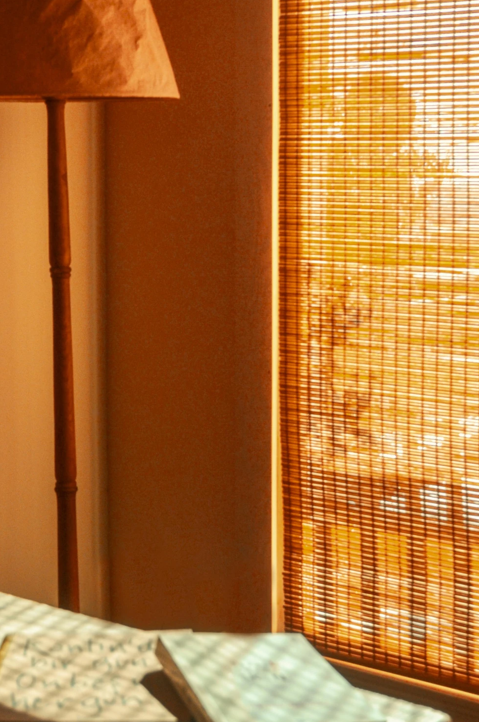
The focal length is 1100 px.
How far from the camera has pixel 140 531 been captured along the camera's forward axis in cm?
281

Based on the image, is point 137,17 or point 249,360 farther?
point 249,360

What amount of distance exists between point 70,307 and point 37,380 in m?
0.22

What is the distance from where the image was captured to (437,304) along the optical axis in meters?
2.25

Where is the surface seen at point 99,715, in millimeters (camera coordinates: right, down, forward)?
(-144, 365, 1147)

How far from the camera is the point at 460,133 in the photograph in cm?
219

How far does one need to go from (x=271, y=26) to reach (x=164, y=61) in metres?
0.33

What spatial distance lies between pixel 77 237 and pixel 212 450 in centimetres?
63

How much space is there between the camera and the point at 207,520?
2657 mm

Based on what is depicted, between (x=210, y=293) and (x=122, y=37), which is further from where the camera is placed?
(x=210, y=293)

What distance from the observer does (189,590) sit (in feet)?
8.93

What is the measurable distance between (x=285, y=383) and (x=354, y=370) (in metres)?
0.18

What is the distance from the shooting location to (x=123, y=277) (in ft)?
9.09

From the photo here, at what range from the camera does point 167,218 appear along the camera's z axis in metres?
2.66

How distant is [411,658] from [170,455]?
2.47 ft

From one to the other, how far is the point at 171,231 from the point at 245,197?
251 mm

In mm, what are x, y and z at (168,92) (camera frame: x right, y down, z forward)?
(-142, -541, 2201)

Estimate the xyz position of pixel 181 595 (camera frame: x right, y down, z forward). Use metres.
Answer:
(-0.14, 0.58, 2.74)

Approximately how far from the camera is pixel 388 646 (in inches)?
94.2

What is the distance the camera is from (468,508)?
2.24m
